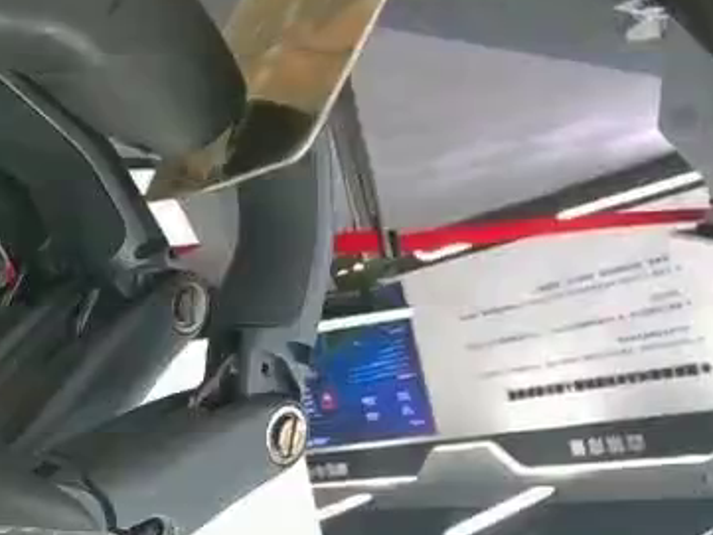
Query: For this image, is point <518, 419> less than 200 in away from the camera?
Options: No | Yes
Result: No
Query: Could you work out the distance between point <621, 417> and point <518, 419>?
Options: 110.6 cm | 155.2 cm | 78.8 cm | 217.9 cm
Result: 78.8 cm
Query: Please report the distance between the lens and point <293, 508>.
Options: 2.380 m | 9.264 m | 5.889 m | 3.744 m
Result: 3.744 m
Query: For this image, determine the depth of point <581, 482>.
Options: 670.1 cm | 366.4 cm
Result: 670.1 cm
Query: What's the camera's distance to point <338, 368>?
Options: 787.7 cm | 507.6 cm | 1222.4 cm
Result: 787.7 cm
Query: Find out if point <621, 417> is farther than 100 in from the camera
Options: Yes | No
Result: Yes
